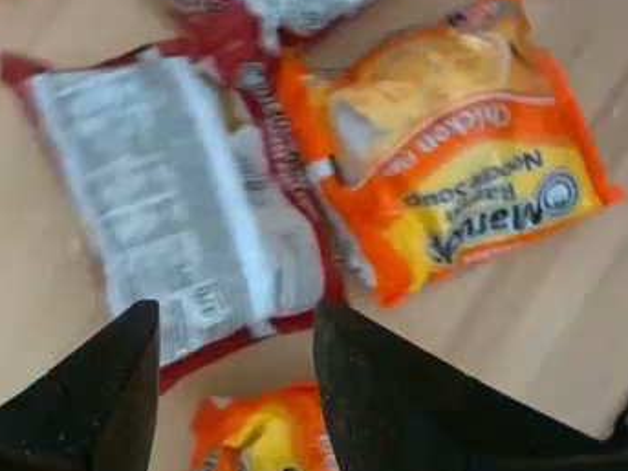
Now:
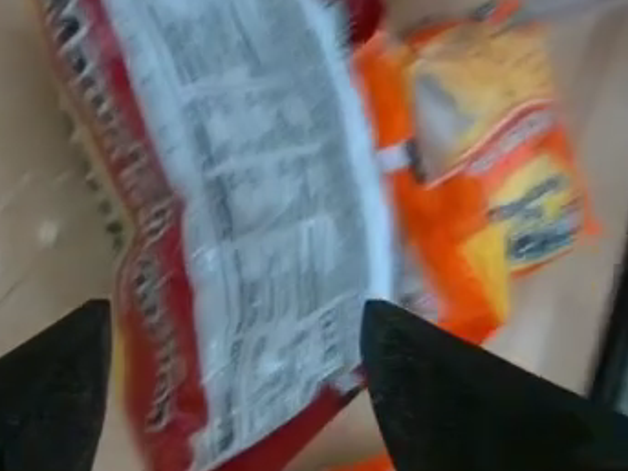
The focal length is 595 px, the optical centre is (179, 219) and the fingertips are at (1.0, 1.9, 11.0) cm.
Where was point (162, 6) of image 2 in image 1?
[79, 129]
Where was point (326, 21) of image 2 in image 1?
[206, 102]
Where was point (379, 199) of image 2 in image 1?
[248, 214]
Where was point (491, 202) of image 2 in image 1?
[416, 192]
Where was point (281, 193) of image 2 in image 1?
[147, 223]
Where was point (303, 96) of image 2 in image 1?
[168, 163]
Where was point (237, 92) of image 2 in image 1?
[123, 169]
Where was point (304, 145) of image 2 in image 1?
[166, 192]
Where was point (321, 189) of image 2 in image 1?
[182, 216]
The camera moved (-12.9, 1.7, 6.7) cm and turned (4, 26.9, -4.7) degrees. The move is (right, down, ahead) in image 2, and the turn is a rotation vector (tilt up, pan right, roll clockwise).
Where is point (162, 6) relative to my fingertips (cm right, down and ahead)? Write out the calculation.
In image 1: (79, 129)
Lens distortion: small
Corrected for the turn = (79, 129) rotated by (-4, -26.9, 4.7) degrees = (-248, 134)
Disparity in x = -248 - 162 = -410 px
Pixels from centre = -248 - 179 = -427 px
Depth = (focal length · move right - pixels from centre · move ahead) / disparity = (595 · (-12.9) - (-427) · 6.7) / (-410) = (-7675.5 - (-2860.9)) / (-410) = -4814.6 / (-410) = 11.7 cm
Right of the camera = (x - centre x) · depth / focal length = (162 - 179) · 11.7 / 595 = -0.3 cm
Down from the camera = (y - centre y) · depth / focal length = (6 - 219) · 11.7 / 595 = -4.2 cm
From the fingertips = (right, down, depth) - fingertips = (-0.3, -4.2, 11.7) - (1.0, 1.9, 11.0) = (-1.3, -6.1, 0.7) cm
Is that point where the fingertips would close? no
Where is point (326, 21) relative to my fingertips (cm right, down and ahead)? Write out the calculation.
In image 1: (206, 102)
Lens distortion: small
Corrected for the turn = (206, 102) rotated by (-4, -26.9, 4.7) degrees = (-79, 127)
Disparity in x = -79 - 326 = -405 px
Pixels from centre = -79 - 179 = -258 px
Depth = (focal length · move right - pixels from centre · move ahead) / disparity = (595 · (-12.9) - (-258) · 6.7) / (-405) = (-7675.5 - (-1728.6)) / (-405) = -5946.9 / (-405) = 14.7 cm
Right of the camera = (x - centre x) · depth / focal length = (326 - 179) · 14.7 / 595 = 3.6 cm
Down from the camera = (y - centre y) · depth / focal length = (21 - 219) · 14.7 / 595 = -4.9 cm
From the fingertips = (right, down, depth) - fingertips = (3.6, -4.9, 14.7) - (1.0, 1.9, 11.0) = (2.6, -6.8, 3.7) cm
Is that point where the fingertips would close? no
